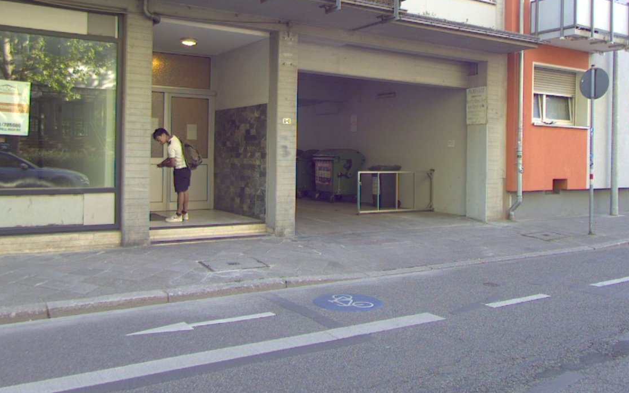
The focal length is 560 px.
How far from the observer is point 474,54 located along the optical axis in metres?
12.0

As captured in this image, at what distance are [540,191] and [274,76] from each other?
755 cm

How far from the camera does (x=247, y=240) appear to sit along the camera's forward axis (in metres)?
8.68

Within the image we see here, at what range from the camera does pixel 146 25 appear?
8.75m

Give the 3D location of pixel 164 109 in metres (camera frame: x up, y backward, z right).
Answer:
(1.64, -10.73, -2.96)

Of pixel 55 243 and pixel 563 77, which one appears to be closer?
pixel 55 243

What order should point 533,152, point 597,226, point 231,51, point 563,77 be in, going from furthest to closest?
point 563,77 → point 533,152 → point 597,226 → point 231,51

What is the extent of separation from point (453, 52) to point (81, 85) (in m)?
7.42

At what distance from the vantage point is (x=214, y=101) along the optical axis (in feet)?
36.8

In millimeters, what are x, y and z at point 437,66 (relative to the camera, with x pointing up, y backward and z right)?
(2736, -12179, 2655)

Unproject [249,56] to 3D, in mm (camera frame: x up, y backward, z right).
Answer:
(2432, -9935, -1191)

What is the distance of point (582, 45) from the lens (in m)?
13.6

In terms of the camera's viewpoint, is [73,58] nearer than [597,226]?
Yes

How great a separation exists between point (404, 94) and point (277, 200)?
6360 millimetres

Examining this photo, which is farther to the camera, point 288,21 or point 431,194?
point 431,194

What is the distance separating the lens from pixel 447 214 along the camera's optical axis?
12449 millimetres

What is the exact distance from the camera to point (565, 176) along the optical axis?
13.8 meters

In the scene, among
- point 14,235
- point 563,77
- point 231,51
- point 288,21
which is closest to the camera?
point 14,235

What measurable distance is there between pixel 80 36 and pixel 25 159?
1165cm

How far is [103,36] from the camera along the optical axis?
774 centimetres

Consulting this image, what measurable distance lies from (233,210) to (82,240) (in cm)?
331

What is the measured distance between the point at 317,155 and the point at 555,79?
20.6 ft

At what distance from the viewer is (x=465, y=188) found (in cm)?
1278
